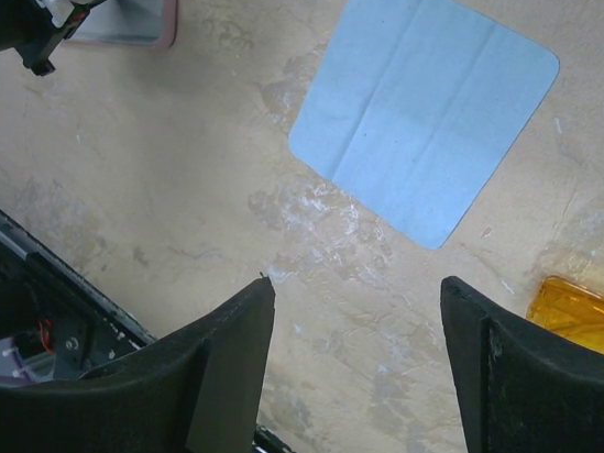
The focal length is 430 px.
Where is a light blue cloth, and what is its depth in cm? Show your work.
Pixel: (426, 89)
Edges: (361, 202), (467, 9)
Span in pixels = √((467 - 361)² + (202 - 9)²) = 220 px
Physical span ≈ 13.5 cm
Distance = focal length · physical span / span in pixels = 430 · 13.5 / 220 = 26.4 cm
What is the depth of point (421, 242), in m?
0.29
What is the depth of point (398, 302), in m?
0.30
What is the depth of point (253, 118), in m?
0.33
